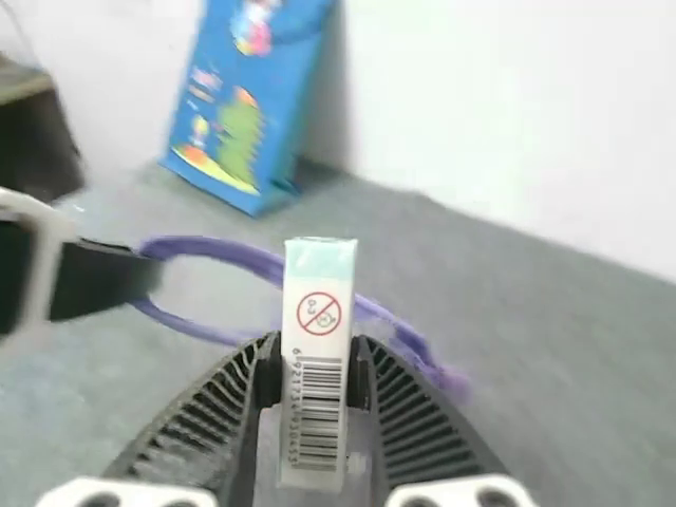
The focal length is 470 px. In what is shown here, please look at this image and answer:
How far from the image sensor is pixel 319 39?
1.666 ft

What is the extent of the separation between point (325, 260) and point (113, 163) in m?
1.081

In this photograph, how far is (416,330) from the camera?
1.352 ft

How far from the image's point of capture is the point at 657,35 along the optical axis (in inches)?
14.18

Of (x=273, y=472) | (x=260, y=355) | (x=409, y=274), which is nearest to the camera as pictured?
(x=260, y=355)

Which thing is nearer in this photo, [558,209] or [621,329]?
[621,329]

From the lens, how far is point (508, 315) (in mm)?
421

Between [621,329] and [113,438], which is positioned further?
[621,329]

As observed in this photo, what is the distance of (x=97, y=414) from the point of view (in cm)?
36.2

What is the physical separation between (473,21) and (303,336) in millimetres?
417

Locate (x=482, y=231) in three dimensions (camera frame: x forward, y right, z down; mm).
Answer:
(520, 146, -24)

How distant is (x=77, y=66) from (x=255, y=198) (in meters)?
0.616

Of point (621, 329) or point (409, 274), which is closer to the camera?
point (621, 329)

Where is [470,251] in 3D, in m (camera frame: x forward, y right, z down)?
(0.494, 0.127, -0.002)

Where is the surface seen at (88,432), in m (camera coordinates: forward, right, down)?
(0.350, -0.191, 0.131)

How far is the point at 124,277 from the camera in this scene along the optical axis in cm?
16.3

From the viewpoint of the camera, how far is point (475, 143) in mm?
501

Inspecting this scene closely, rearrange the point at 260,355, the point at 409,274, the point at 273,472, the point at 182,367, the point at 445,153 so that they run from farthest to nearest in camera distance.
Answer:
the point at 445,153 > the point at 409,274 > the point at 182,367 > the point at 273,472 > the point at 260,355

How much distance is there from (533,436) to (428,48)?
367 millimetres

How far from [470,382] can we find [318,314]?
0.283 meters

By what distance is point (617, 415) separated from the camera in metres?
0.339

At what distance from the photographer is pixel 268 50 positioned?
539 mm

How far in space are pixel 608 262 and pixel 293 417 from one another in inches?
17.51
